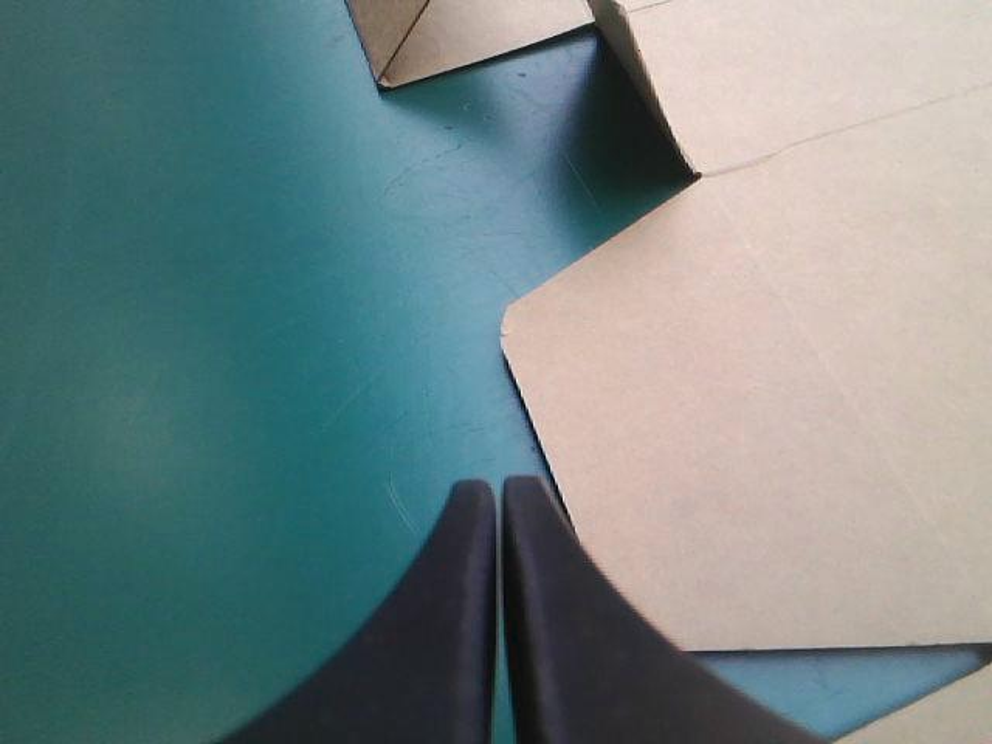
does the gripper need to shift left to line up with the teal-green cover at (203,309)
Yes
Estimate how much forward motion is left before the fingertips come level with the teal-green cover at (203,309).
About 16.6 centimeters along the axis.
